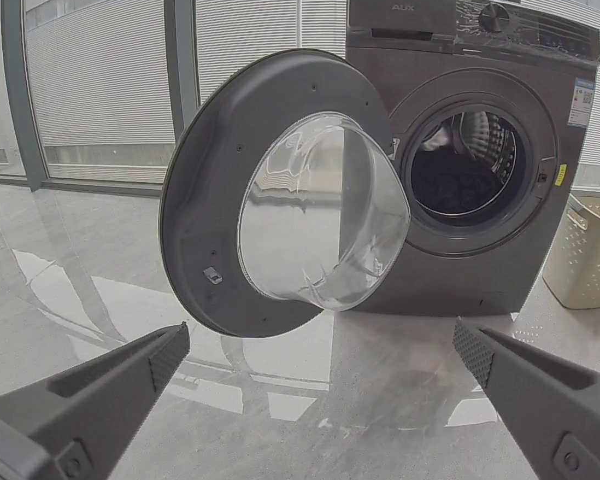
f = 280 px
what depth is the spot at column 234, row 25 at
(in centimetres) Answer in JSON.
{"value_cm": 106.3}
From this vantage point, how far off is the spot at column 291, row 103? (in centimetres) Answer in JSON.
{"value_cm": 30.2}
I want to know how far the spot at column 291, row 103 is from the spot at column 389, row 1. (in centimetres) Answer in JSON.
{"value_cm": 33.9}
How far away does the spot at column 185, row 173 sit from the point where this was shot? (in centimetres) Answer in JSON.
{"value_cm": 27.3}
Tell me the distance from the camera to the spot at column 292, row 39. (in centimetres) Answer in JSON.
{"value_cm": 106.7}
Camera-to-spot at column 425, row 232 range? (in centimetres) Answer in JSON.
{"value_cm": 65.5}
